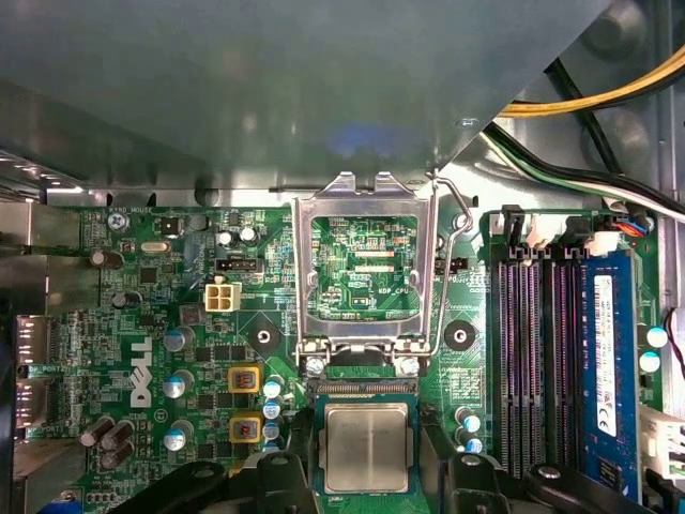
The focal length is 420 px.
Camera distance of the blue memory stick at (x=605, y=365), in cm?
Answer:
14.4
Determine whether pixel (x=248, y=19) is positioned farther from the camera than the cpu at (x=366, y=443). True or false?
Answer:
False
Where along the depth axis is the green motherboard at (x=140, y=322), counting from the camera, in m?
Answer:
0.160
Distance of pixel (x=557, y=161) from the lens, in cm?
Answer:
17.8
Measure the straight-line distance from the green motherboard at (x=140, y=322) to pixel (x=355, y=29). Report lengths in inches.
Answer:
5.5
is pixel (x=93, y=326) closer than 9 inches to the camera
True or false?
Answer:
True
